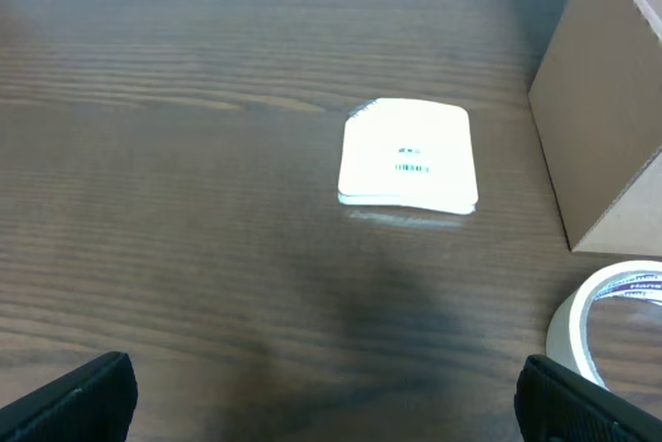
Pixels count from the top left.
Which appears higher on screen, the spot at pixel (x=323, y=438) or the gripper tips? the gripper tips
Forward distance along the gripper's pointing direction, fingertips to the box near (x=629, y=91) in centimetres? 11.7 cm
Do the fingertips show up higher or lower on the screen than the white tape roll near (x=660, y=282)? lower
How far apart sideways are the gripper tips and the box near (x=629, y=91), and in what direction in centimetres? right by 13.5 cm
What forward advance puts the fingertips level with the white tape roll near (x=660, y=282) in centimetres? 9.1 cm
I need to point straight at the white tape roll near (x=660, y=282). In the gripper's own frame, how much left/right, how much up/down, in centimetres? right by 15.9 cm; down by 3.4 cm
